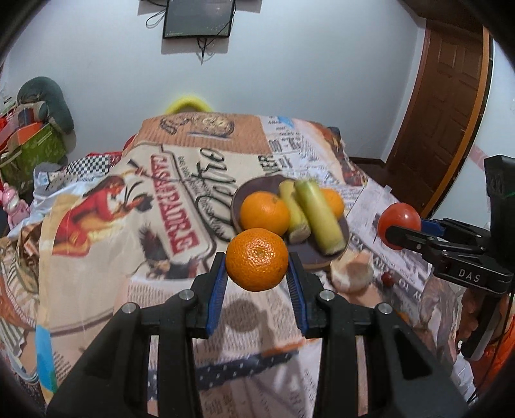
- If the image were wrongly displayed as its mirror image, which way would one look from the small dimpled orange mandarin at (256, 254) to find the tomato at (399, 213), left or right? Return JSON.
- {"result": "left"}
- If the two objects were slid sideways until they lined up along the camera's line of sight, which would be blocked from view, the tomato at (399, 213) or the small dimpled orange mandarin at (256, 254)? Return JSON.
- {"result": "the tomato"}
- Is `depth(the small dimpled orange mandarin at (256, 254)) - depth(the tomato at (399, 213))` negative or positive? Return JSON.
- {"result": "negative"}
